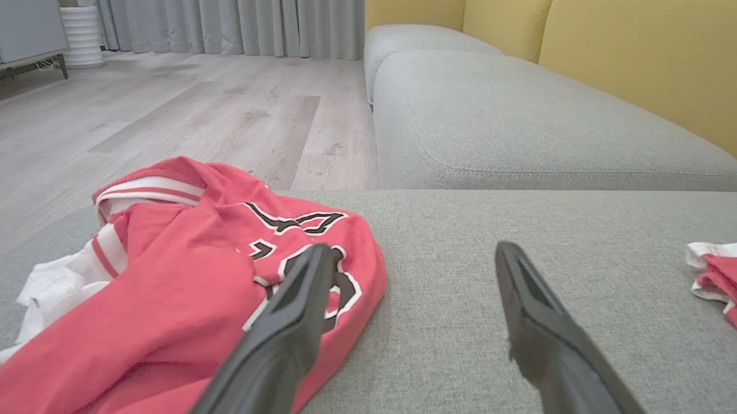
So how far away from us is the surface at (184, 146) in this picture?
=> Looks like 157cm.
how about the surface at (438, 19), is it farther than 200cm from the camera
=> Yep
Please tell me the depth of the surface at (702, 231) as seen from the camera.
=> Maybe 30cm.
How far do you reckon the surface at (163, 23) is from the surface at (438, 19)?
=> My estimate is 218cm.
